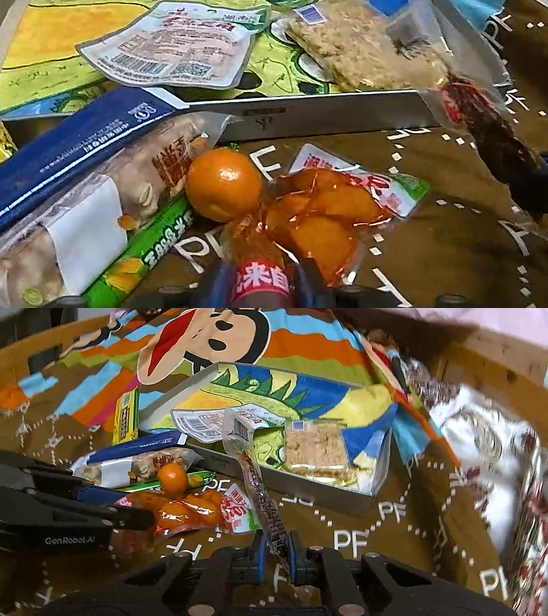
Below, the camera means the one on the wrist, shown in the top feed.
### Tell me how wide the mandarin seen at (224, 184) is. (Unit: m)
0.032 meters.

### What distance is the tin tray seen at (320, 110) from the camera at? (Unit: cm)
25.0 centimeters.

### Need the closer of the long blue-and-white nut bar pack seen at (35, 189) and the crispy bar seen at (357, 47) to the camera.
The long blue-and-white nut bar pack.

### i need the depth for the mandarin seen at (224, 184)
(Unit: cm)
19.0 centimeters.

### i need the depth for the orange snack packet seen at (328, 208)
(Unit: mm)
189 millimeters.

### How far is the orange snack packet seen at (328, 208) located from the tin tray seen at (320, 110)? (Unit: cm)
7.8 centimeters.

